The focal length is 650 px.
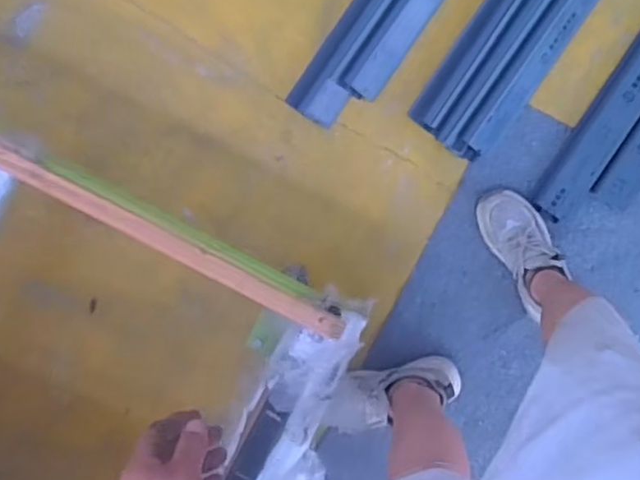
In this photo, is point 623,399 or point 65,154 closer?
point 623,399

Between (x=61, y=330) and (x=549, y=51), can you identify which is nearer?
(x=549, y=51)

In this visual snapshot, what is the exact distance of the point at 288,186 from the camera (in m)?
1.262

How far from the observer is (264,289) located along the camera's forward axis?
100.6 centimetres

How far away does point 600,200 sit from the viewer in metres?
1.209

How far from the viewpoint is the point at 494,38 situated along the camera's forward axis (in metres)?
1.169

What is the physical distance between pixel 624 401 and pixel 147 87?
1002 millimetres

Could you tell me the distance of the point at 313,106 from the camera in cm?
122.6

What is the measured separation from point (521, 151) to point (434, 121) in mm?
176

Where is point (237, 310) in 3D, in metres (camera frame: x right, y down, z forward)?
(-0.157, 0.132, 1.289)

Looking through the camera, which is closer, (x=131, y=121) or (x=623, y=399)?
(x=623, y=399)

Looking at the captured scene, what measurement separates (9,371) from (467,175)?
37.66 inches

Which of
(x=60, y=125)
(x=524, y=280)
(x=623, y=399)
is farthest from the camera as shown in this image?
(x=60, y=125)

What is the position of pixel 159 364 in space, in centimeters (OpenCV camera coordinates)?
(-31.4, 24.2, 134.2)

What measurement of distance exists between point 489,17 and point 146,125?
67.3 cm

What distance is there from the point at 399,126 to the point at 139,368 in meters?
0.701

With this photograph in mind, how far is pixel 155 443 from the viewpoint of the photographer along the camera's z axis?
1.960 feet

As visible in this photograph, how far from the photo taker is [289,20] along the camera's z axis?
122.9 cm

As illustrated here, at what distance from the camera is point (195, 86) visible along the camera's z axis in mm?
1242

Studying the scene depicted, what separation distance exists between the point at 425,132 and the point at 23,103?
75.5cm

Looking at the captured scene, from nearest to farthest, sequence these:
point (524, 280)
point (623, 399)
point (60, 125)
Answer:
point (623, 399), point (524, 280), point (60, 125)

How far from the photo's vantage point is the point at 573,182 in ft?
3.940

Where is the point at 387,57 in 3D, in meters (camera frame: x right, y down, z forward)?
(0.128, -0.345, 1.208)
